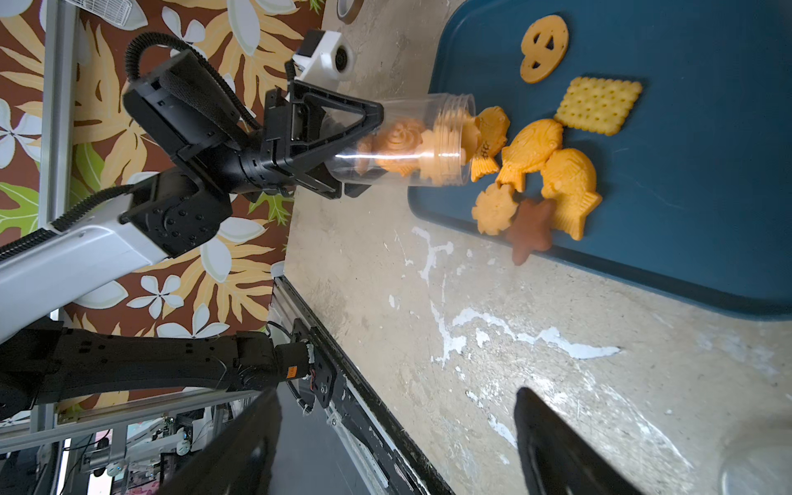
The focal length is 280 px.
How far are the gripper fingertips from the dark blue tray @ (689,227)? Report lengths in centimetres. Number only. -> 19.6
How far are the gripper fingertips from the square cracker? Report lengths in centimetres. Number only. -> 22.8
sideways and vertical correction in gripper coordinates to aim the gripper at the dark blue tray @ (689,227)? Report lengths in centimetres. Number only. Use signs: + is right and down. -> 17.3, -2.4
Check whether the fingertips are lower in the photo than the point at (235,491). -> no
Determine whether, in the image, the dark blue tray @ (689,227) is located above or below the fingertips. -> above
